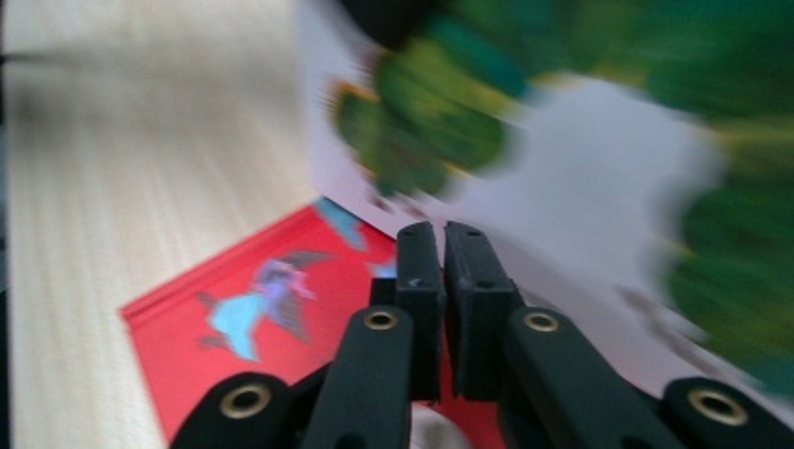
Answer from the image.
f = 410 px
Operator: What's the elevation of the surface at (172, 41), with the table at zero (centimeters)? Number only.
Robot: 0
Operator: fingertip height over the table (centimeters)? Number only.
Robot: 3
